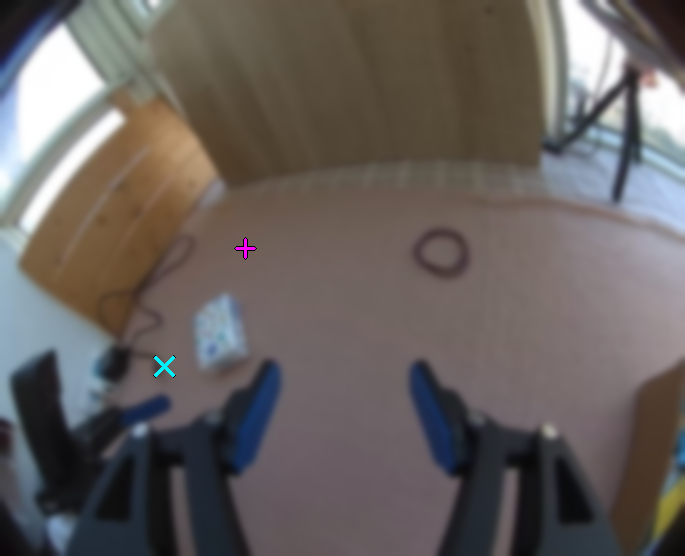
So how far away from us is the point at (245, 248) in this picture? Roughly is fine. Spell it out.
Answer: thirty-four centimetres
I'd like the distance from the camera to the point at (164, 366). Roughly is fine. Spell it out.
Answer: twenty-nine centimetres
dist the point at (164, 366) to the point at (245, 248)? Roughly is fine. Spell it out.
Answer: twenty centimetres
